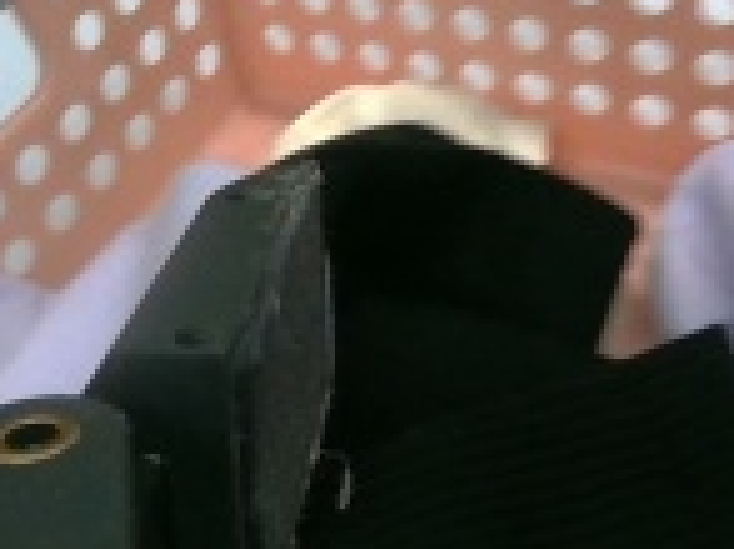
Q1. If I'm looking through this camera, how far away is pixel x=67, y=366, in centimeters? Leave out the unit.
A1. 22.2

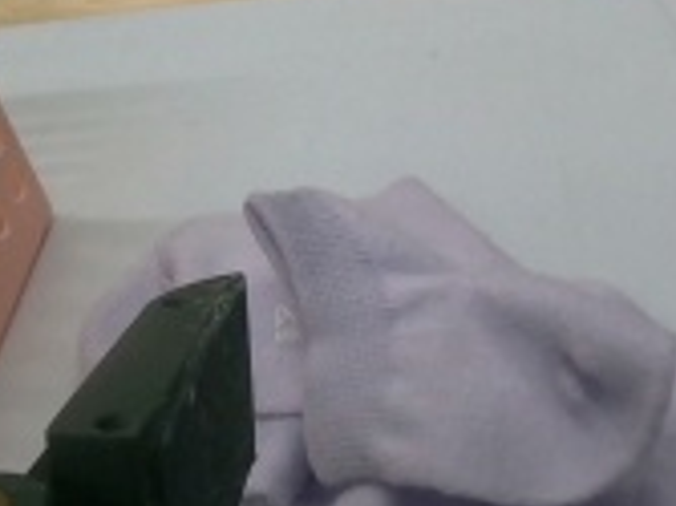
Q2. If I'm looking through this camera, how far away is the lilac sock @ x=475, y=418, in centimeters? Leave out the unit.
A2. 15.3

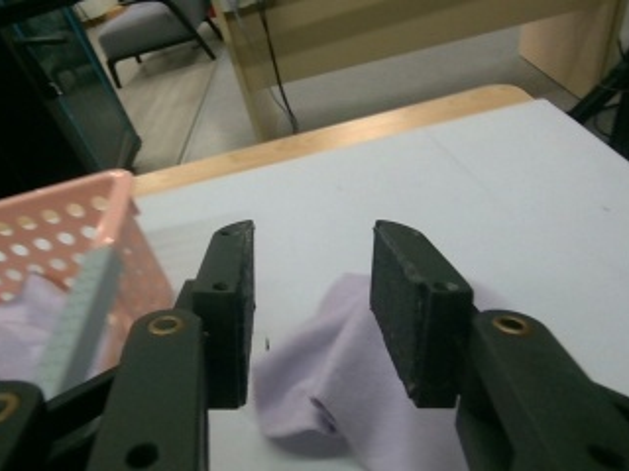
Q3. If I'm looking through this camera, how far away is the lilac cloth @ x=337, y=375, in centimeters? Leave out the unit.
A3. 16.3

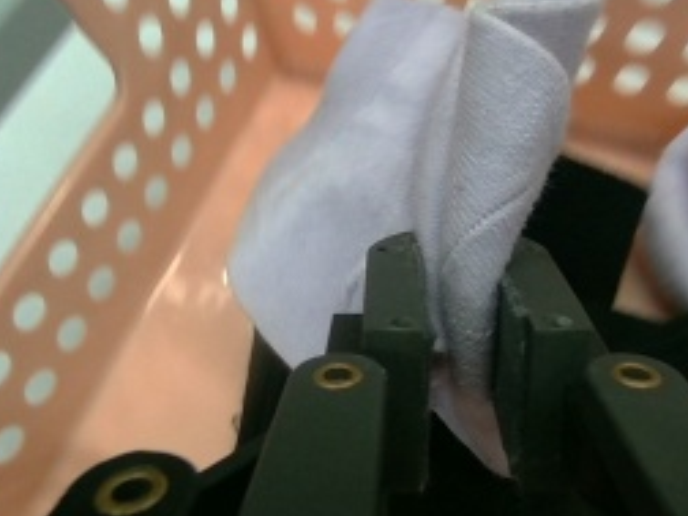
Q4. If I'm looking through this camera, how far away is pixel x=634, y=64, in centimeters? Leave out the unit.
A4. 15.4

